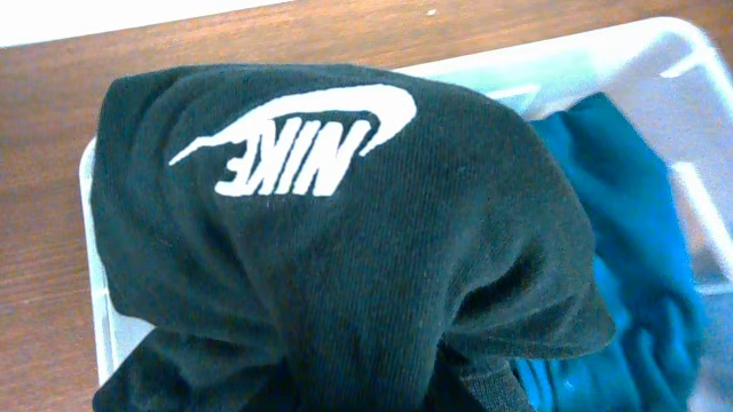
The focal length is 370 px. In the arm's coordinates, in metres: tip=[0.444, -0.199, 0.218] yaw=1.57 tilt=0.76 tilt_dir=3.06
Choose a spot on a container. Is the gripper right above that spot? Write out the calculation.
Container: pixel (647, 61)
Going straight down, the gripper lands at: (346, 328)
Gap right in the picture ≈ 0.209 m
Gap up in the picture ≈ 0.184 m
Picture right, in the arm's axes = (cos(yaw), sin(yaw)) = (cos(1.57), sin(1.57)) = (0.001, 1.000)
Picture up, in the arm's axes = (-sin(yaw), cos(yaw)) = (-1.000, 0.001)
Move = gap right × picture right + gap up × picture up = 0.209 × (0.001, 1.000) + 0.184 × (-1.000, 0.001) = (-0.184, 0.209) m
New position = tip + move = (0.444, -0.199) + (-0.184, 0.209) = (0.260, 0.010) m
Distance to move = √((-0.184)² + 0.209²) = 0.278 m
Lined up (within 0.02 m)? 0.278 ≥ 0.02, so no
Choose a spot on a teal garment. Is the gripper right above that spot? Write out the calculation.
Teal garment: pixel (635, 377)
Going straight down, the gripper lands at: (346, 328)
Gap right in the picture ≈ 0.188 m
Gap up in the picture ≈ -0.030 m
Picture right, in the arm's axes = (cos(yaw), sin(yaw)) = (cos(1.57), sin(1.57)) = (0.001, 1.000)
Picture up, in the arm's axes = (-sin(yaw), cos(yaw)) = (-1.000, 0.001)
Move = gap right × picture right + gap up × picture up = 0.188 × (0.001, 1.000) + (-0.030) × (-1.000, 0.001) = (0.030, 0.188) m
New position = tip + move = (0.444, -0.199) + (0.030, 0.188) = (0.474, -0.011) m
Distance to move = √(0.030² + 0.188²) = 0.190 m
Lined up (within 0.02 m)? 0.190 ≥ 0.02, so no
